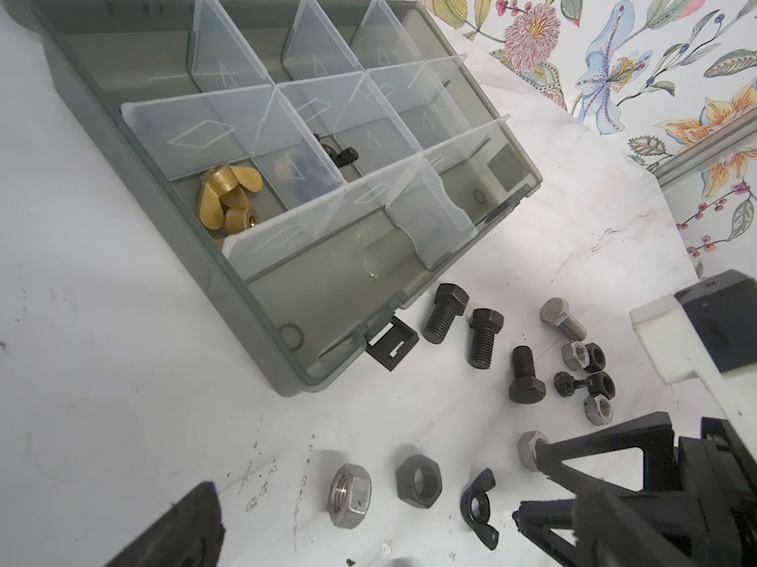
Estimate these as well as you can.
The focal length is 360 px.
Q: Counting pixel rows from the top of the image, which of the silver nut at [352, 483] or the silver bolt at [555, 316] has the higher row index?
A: the silver nut
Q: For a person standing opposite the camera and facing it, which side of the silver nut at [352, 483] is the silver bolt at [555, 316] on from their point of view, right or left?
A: left
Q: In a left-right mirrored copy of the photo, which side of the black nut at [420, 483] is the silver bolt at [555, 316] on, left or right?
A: left
